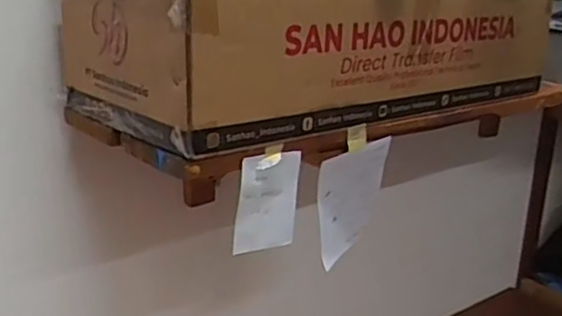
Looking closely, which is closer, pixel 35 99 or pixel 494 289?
pixel 35 99

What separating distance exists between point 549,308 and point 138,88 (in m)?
1.30

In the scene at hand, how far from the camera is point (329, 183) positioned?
72.9 cm

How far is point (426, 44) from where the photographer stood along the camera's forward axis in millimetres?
762

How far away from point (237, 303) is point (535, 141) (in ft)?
2.70

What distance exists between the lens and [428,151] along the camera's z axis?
1.39m

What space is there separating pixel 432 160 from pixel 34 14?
88.4 centimetres

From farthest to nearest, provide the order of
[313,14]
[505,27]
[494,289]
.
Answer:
[494,289] > [505,27] > [313,14]

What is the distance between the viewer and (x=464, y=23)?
79.9cm

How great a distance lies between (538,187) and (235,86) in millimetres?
1270

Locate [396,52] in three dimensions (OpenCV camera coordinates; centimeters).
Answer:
(13.2, -12.0, 73.3)

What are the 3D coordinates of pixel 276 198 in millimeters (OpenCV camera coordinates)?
(-4, 43, 677)

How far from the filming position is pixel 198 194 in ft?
3.19

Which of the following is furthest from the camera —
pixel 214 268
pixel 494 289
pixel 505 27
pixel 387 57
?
pixel 494 289

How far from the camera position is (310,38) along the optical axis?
2.113 ft

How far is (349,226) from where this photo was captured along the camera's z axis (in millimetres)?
791

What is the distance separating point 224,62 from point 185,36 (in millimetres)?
46

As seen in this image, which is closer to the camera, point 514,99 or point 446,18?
point 446,18

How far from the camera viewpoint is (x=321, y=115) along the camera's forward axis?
0.68 metres

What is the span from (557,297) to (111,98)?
53.28 inches

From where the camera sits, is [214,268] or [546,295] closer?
[214,268]

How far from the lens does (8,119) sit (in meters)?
0.92

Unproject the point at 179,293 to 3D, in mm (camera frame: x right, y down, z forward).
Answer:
(-177, 237, 1112)
